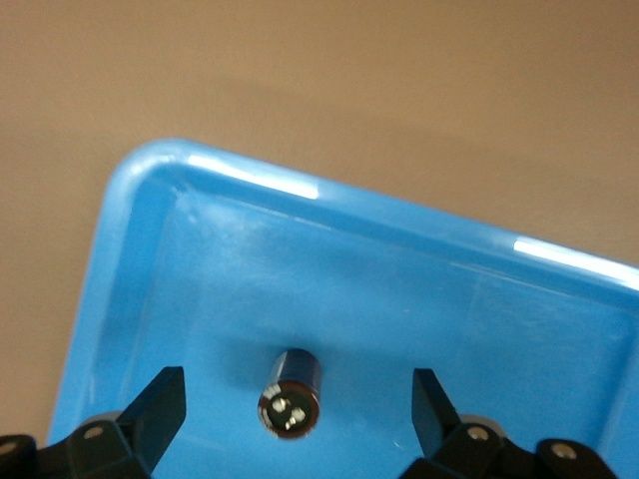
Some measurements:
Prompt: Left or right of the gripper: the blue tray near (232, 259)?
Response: left

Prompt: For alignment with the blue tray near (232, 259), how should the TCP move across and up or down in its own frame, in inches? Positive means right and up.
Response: [-1.7, 1.9]

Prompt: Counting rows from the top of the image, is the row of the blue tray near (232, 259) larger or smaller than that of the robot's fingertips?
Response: smaller

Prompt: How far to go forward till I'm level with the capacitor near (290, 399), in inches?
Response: 0.5

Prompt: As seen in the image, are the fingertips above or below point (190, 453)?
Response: above

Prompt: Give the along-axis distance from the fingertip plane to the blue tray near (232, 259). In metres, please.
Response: 0.065

